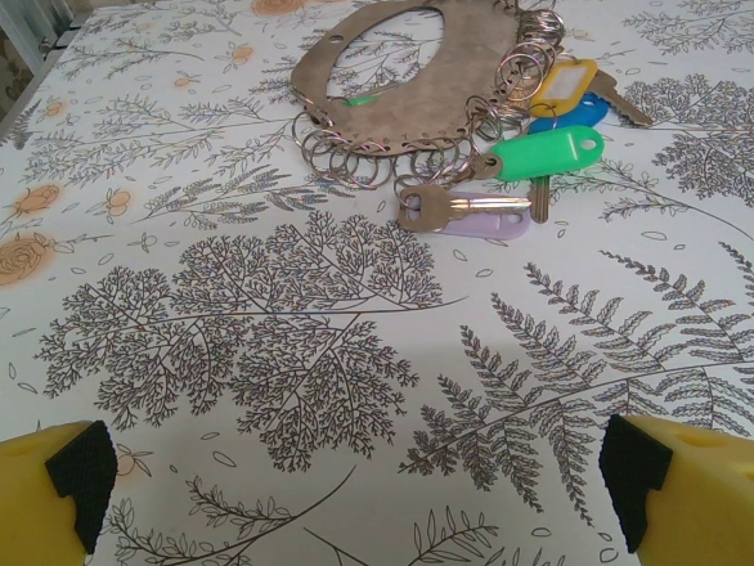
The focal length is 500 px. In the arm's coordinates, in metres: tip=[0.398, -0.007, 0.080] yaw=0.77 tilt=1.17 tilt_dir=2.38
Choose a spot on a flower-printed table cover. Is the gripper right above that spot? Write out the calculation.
Flower-printed table cover: pixel (326, 386)
Where the gripper would land: (379, 525)
Offset right in the picture ≈ -0.016 m
Offset up in the picture ≈ 0.044 m
Picture right, in the arm's axes = (cos(yaw), sin(yaw)) = (cos(0.77), sin(0.77)) = (0.718, 0.696)
Picture up, in the arm's axes = (-sin(yaw), cos(yaw)) = (-0.696, 0.718)
Move = offset right × picture right + offset up × picture up = -0.016 × (0.718, 0.696) + 0.044 × (-0.696, 0.718) = (-0.042, 0.020) m
Target = tip + move = (0.398, -0.007) + (-0.042, 0.020) = (0.356, 0.013) m
Length of the move = √((-0.042)² + 0.020²) = 0.047 m
Lined up (within 0.02 m)? 0.047 ≥ 0.02, so no
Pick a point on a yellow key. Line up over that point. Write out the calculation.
Yellow key: pixel (564, 88)
Where the gripper would land: (379, 525)
Offset right in the picture ≈ 0.102 m
Offset up in the picture ≈ 0.192 m
Picture right, in the arm's axes = (cos(yaw), sin(yaw)) = (cos(0.77), sin(0.77)) = (0.718, 0.696)
Picture up, in the arm's axes = (-sin(yaw), cos(yaw)) = (-0.696, 0.718)
Move = offset right × picture right + offset up × picture up = 0.102 × (0.718, 0.696) + 0.192 × (-0.696, 0.718) = (-0.060, 0.209) m
Target = tip + move = (0.398, -0.007) + (-0.060, 0.209) = (0.338, 0.202) m
Length of the move = √((-0.060)² + 0.209²) = 0.217 m
Already lined up (within 0.02 m)? 0.217 ≥ 0.02, so no
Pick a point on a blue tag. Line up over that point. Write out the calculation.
Blue tag: pixel (592, 107)
Where the gripper would land: (379, 525)
Offset right in the picture ≈ 0.110 m
Offset up in the picture ≈ 0.174 m
Picture right, in the arm's axes = (cos(yaw), sin(yaw)) = (cos(0.77), sin(0.77)) = (0.718, 0.696)
Picture up, in the arm's axes = (-sin(yaw), cos(yaw)) = (-0.696, 0.718)
Move = offset right × picture right + offset up × picture up = 0.110 × (0.718, 0.696) + 0.174 × (-0.696, 0.718) = (-0.042, 0.201) m
Target = tip + move = (0.398, -0.007) + (-0.042, 0.201) = (0.356, 0.194) m
Length of the move = √((-0.042)² + 0.201²) = 0.205 m
Already lined up (within 0.02 m)? 0.205 ≥ 0.02, so no
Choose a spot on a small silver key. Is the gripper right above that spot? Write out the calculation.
Small silver key: pixel (604, 85)
Where the gripper would land: (379, 525)
Offset right in the picture ≈ 0.122 m
Offset up in the picture ≈ 0.190 m
Picture right, in the arm's axes = (cos(yaw), sin(yaw)) = (cos(0.77), sin(0.77)) = (0.718, 0.696)
Picture up, in the arm's axes = (-sin(yaw), cos(yaw)) = (-0.696, 0.718)
Move = offset right × picture right + offset up × picture up = 0.122 × (0.718, 0.696) + 0.190 × (-0.696, 0.718) = (-0.045, 0.221) m
Target = tip + move = (0.398, -0.007) + (-0.045, 0.221) = (0.353, 0.214) m
Length of the move = √((-0.045)² + 0.221²) = 0.226 m
Lined up (within 0.02 m)? 0.226 ≥ 0.02, so no
